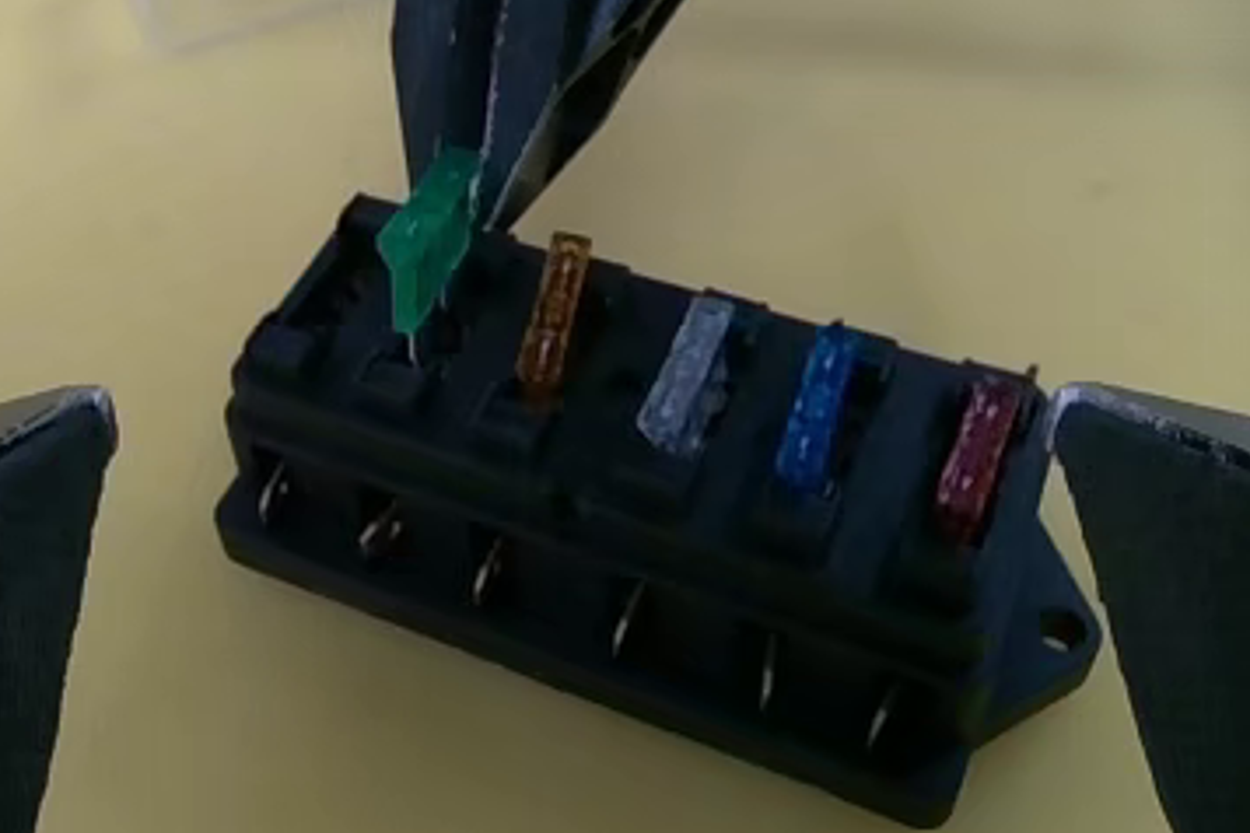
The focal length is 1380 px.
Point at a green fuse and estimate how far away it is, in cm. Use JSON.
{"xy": [425, 239], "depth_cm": 14.6}
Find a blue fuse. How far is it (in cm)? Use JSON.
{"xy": [814, 421], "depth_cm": 15.0}
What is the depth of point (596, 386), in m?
0.163
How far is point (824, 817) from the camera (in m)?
0.153
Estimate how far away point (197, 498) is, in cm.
19.2
